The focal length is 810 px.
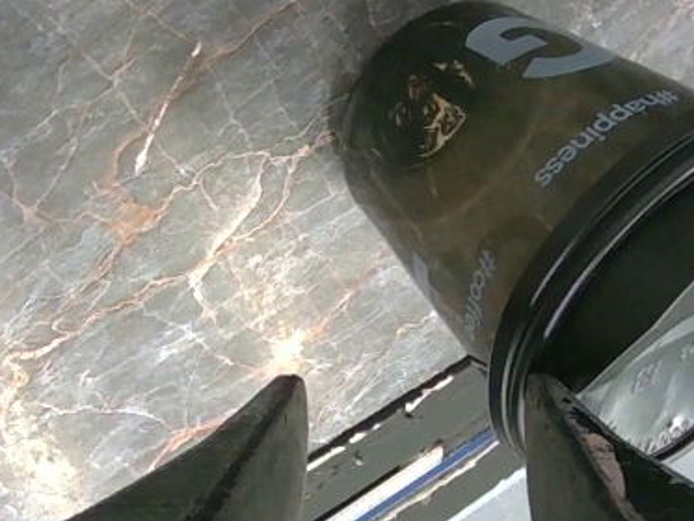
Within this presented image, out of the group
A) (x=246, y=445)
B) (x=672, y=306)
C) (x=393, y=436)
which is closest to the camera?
(x=246, y=445)

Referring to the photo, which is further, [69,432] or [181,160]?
[69,432]

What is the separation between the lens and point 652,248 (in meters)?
0.13

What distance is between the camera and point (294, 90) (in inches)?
7.82

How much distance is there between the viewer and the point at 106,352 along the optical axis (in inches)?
8.56

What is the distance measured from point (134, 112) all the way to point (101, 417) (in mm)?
94

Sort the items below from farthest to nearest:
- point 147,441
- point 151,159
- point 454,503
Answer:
point 454,503
point 147,441
point 151,159

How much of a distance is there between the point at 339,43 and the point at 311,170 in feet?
0.12

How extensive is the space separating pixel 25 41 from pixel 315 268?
0.350 feet

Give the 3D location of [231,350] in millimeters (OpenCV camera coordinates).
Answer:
(-34, 27, 243)

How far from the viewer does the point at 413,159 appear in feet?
0.57

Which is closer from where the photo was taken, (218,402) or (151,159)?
(151,159)

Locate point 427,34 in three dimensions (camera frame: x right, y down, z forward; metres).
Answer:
(0.020, -0.054, 0.195)

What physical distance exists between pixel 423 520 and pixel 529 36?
27.2 centimetres

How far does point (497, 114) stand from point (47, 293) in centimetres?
11.3

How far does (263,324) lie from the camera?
0.24m

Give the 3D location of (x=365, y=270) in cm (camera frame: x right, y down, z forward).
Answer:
(0.6, 0.3, 25.4)

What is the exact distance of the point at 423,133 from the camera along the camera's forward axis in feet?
0.57

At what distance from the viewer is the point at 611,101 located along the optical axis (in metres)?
0.15

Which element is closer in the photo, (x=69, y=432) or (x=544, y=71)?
(x=544, y=71)

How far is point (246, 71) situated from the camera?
189 millimetres

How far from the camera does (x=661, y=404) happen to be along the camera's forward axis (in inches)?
6.12
